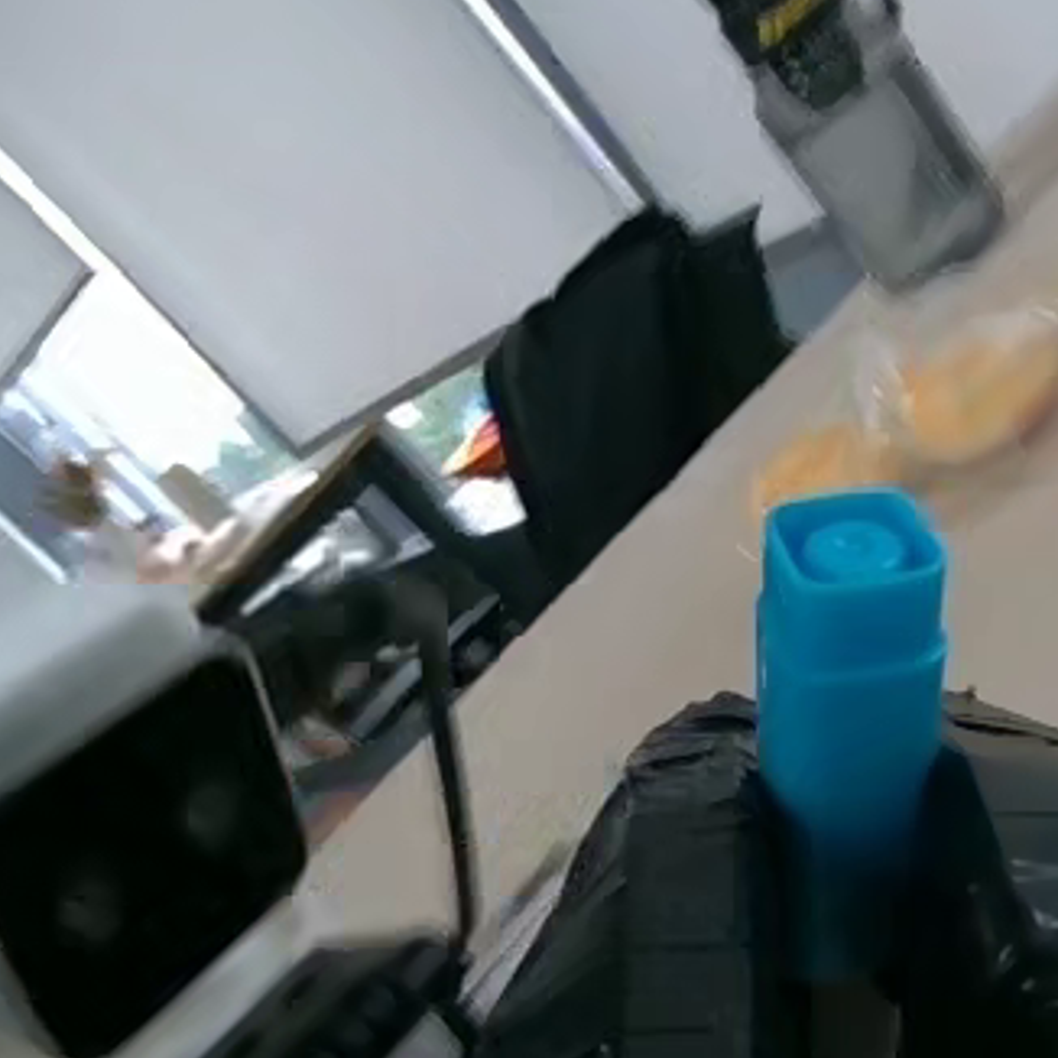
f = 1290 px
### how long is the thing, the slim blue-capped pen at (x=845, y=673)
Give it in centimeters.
3.1 centimetres

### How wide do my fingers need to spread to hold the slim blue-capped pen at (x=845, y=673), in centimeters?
1.1 centimetres

